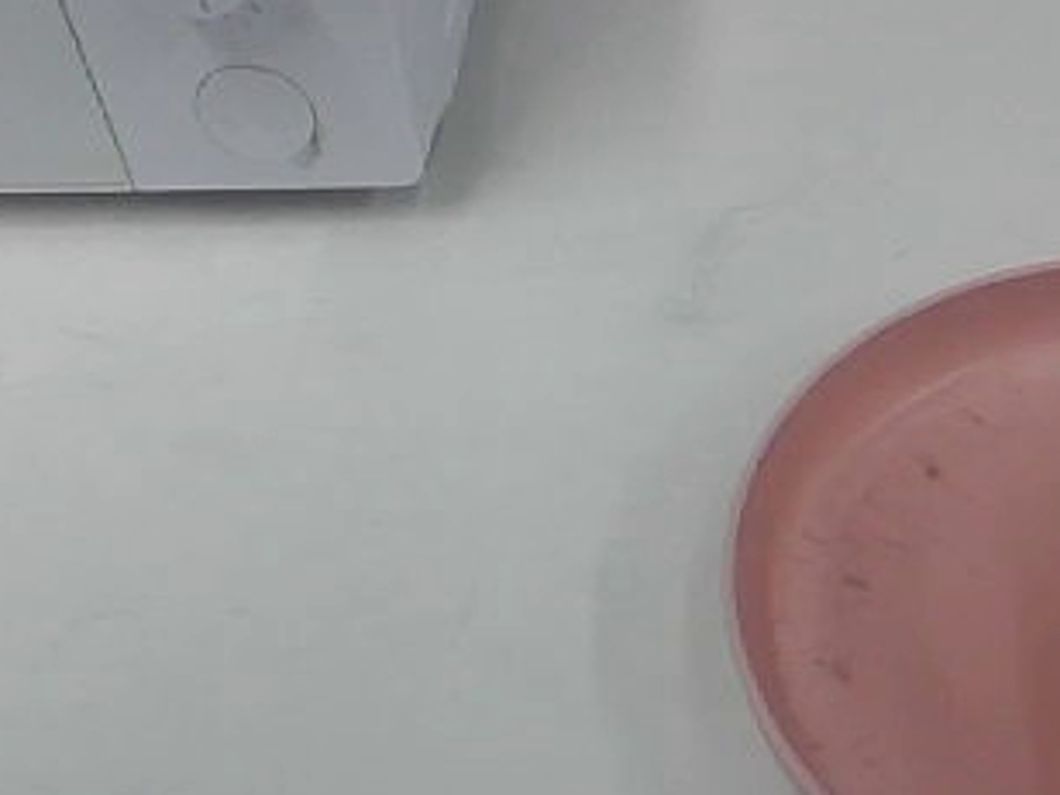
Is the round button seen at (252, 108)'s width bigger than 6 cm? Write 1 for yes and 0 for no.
0
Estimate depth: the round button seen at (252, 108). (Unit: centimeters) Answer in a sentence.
The round button seen at (252, 108) sits 49.8 cm from the camera.
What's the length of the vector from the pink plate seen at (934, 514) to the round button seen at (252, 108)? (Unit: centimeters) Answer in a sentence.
The segment joining the pink plate seen at (934, 514) and the round button seen at (252, 108) has a length of 22.8 cm.
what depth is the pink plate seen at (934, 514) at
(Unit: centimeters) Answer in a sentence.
The pink plate seen at (934, 514) is at a depth of 43.7 cm.
